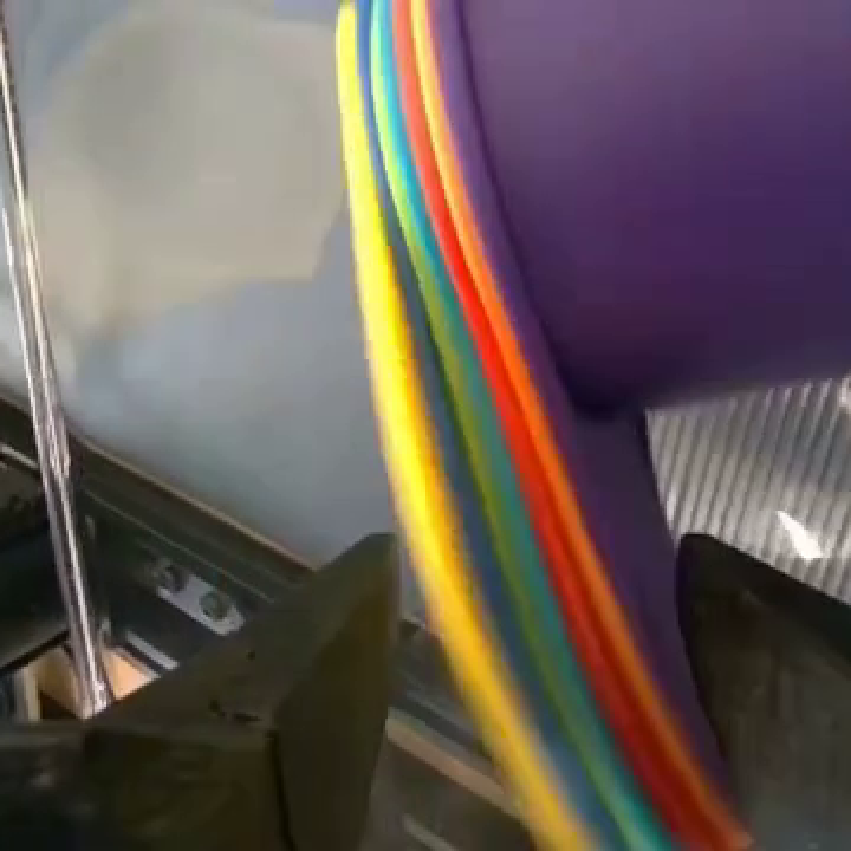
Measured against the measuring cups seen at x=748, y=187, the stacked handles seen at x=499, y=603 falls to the left in the image.
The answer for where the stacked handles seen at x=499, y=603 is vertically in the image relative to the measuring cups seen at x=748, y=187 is down.
